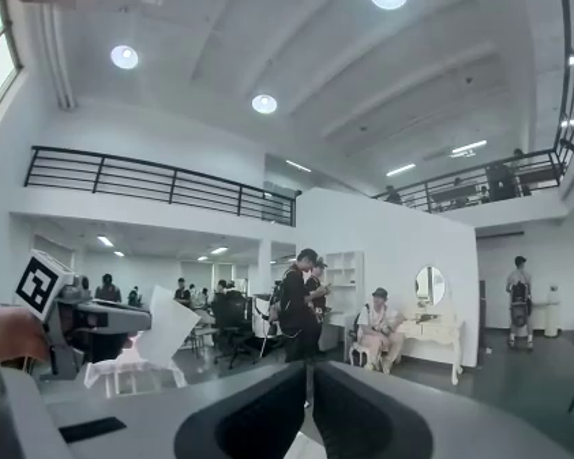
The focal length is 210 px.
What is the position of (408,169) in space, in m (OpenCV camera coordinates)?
(4.580, -2.431, 7.045)

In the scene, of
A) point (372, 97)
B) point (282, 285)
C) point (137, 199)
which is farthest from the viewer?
point (372, 97)

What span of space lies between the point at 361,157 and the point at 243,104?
443.2 cm

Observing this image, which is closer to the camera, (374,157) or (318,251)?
(318,251)

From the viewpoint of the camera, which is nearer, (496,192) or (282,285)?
(282,285)

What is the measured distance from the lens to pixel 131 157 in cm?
387.9

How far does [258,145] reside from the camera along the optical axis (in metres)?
5.58

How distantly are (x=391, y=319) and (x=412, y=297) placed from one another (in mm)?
568

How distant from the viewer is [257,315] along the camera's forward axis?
3780 millimetres

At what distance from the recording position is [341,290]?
3583 millimetres

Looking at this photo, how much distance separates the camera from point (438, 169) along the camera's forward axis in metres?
6.22

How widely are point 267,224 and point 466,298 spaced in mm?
4230

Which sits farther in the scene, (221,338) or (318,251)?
(318,251)

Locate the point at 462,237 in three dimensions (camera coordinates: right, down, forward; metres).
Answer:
(2.486, 0.046, 2.318)

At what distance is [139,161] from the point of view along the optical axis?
390.7 centimetres

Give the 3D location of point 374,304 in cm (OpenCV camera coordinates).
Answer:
(125.5, 107.2, 265.9)

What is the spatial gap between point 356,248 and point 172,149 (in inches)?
179.28

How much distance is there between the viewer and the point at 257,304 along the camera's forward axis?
3.90 m

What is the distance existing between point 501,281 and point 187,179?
741.6cm

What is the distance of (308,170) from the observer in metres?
6.83

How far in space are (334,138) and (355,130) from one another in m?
0.75

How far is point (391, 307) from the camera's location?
2888 mm

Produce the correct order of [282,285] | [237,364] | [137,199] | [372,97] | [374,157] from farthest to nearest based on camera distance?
[374,157], [372,97], [137,199], [237,364], [282,285]
